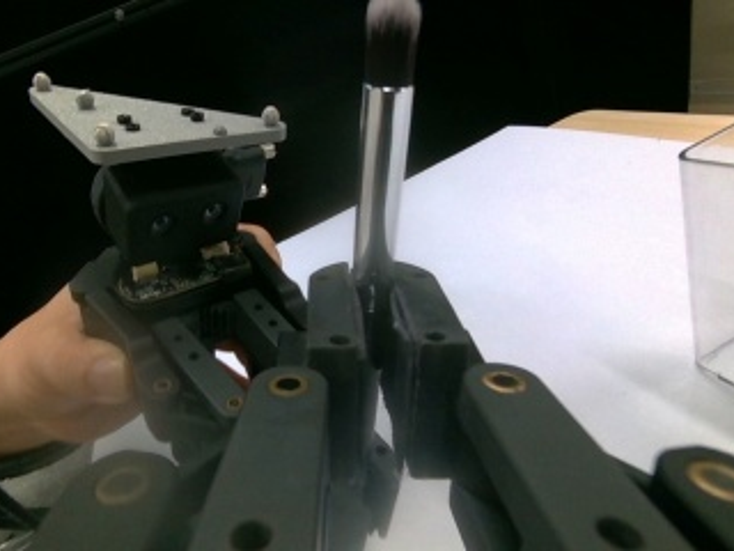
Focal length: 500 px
Depth-wise, the spot at (317,161) or the spot at (152,322): which comes first?
Answer:
the spot at (152,322)
quick check: the spot at (297,292) or the spot at (689,51) closer to cam?
Answer:
the spot at (297,292)
Tell me which of the spot at (700,391) and the spot at (239,99) is more distant from the lens.
Answer:
the spot at (239,99)
How far into the scene is the spot at (251,299), counting from the camera?
Answer:
17.6 centimetres
What's the spatial distance between the spot at (251,299) and the spot at (297,292)?
Answer:
1.7 centimetres
